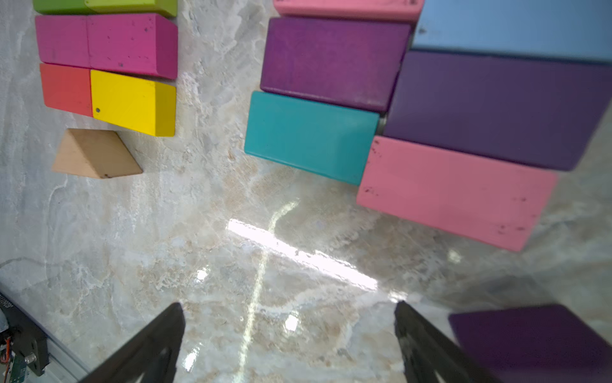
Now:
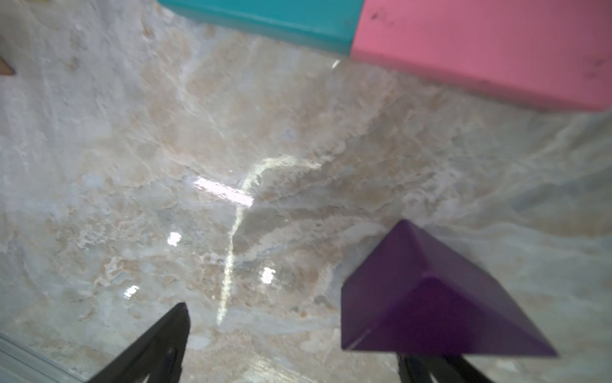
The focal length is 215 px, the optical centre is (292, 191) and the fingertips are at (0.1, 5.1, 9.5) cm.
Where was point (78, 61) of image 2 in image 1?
[185, 168]
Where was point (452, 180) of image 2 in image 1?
[437, 265]
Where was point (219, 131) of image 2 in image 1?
[271, 217]
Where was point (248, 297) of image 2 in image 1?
[282, 343]
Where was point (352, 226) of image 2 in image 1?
[366, 293]
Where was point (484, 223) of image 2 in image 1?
[468, 300]
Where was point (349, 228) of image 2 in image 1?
[364, 294]
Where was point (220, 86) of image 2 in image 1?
[274, 191]
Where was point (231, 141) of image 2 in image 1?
[278, 225]
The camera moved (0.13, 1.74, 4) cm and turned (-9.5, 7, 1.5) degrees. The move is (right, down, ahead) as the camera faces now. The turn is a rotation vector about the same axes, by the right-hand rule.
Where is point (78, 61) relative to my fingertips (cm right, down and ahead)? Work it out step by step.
In image 1: (185, 168)
Lens distortion: small
Corrected for the turn = (185, 168) rotated by (9.5, -7, -1.5) degrees = (144, 131)
Disparity in y = 131 - 61 = 70 px
Pixels from centre = 131 - 191 = -60 px
Depth = (focal length * move down - pixels from centre * move ahead) / disparity = (215 * 1.74 - (-60) * 4) / 70 = (374.1 - (-240)) / 70 = 614.1 / 70 = 8.8 cm
Right of the camera ≈ -8.8 cm
Down from the camera ≈ -5.0 cm
From the fingertips = (right, down, depth) - fingertips = (-8.8, -5.0, 8.8) - (0.1, 5.1, 9.5) = (-8.9, -10.1, -0.7) cm
Would closing now pinch that exact spot? no
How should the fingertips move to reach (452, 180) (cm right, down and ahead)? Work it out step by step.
In image 1: (437, 265)
Lens distortion: small
Corrected for the turn = (437, 265) rotated by (9.5, -7, -1.5) degrees = (398, 220)
Disparity in x = 398 - 452 = -54 px
Pixels from centre = 398 - 292 = 106 px
Depth = (focal length * move right - pixels from centre * move ahead) / disparity = (215 * 0.13 - 106 * 4) / (-54) = (27.95 - 424) / (-54) = -396.05 / (-54) = 7.3 cm
Right of the camera = (x - centre x) * depth / focal length = (452 - 292) * 7.3 / 215 = 5.4 cm
Down from the camera = (y - centre y) * depth / focal length = (180 - 191) * 7.3 / 215 = -0.4 cm
From the fingertips = (right, down, depth) - fingertips = (5.4, -0.4, 7.3) - (0.1, 5.1, 9.5) = (5.3, -5.5, -2.2) cm
Would closing now pinch that exact spot? no
